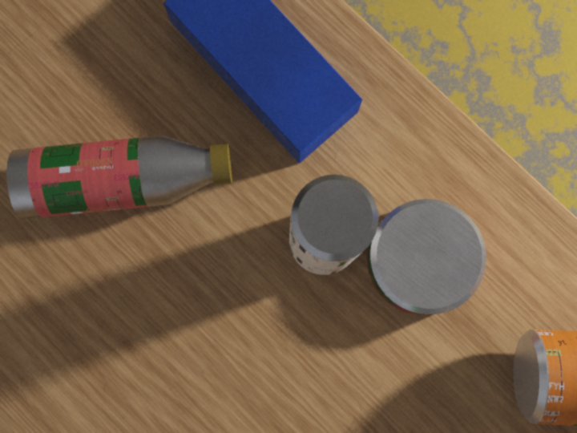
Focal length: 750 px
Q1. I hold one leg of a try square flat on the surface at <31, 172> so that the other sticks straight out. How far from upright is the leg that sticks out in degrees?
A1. 4

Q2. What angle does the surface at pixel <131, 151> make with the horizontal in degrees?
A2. 24

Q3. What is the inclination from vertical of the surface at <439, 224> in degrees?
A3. 90

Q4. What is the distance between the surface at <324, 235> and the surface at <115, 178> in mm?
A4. 174

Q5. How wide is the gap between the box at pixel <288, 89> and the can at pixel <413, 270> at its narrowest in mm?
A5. 76

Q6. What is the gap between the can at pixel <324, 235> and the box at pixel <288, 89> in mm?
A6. 37

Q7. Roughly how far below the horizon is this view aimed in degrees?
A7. 82

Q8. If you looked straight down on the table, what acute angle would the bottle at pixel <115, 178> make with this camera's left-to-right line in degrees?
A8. 6

